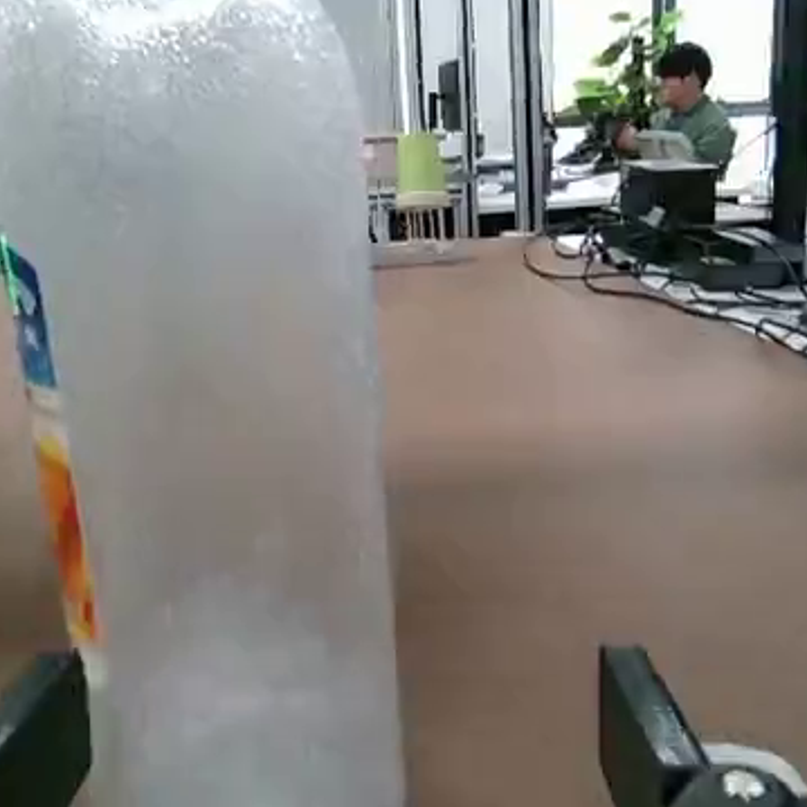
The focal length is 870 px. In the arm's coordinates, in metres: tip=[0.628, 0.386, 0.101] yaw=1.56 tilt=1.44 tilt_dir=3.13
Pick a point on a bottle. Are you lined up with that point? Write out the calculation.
Bottle: pixel (162, 124)
Spot straight below the gripper: below the image
Error right in the image ≈ -0.030 m
Error up in the image ≈ 0.029 m
Image right, in the arm's axes = (cos(yaw), sin(yaw)) = (cos(1.56), sin(1.56)) = (0.011, 1.000)
Image up, in the arm's axes = (-sin(yaw), cos(yaw)) = (-1.000, 0.011)
Move = error right · image right + error up · image up = -0.030 · (0.011, 1.000) + 0.029 · (-1.000, 0.011) = (-0.029, -0.030) m
Goal = tip + move = (0.628, 0.386) + (-0.029, -0.030) = (0.599, 0.356) m
Distance to move = √((-0.029)² + (-0.030)²) = 0.042 m
Lined up (within 0.02 m)? 0.042 ≥ 0.02, so no
